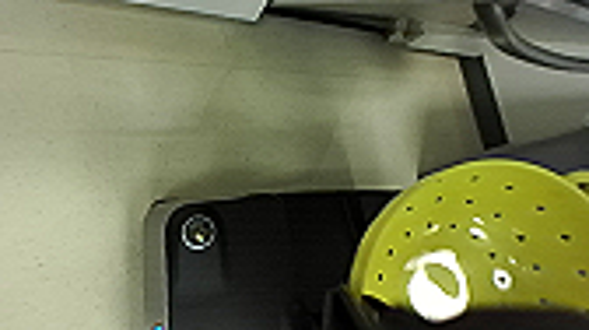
How far off is the pale floor @ (177, 131) from whoever took this picture?
A: 560 mm B: 361 mm C: 868 mm D: 1347 mm
Answer: C
How far does the camera sit from pixel (439, 71)?
A: 4410 mm B: 2543 mm C: 1467 mm D: 7646 mm
Answer: C
Give me the range from the camera to the yellow bowl @ (478, 236).
A: 300 mm B: 165 mm C: 545 mm
Answer: B
depth from camera for pixel (205, 177)
A: 1301 mm B: 874 mm
Answer: B
Which one is more in the foreground, pixel (40, 61) or pixel (485, 184)?
A: pixel (485, 184) B: pixel (40, 61)
Answer: A
For pixel (292, 142) and pixel (513, 219), which is farther from the camera?
A: pixel (292, 142) B: pixel (513, 219)
Answer: A
How far is pixel (198, 43) from me, looking through this camera?
A: 1440 mm B: 953 mm
Answer: B
How much is the distance from the pale floor @ (177, 131) to the yellow bowl @ (478, 236)?
A: 552 mm B: 826 mm
Answer: B
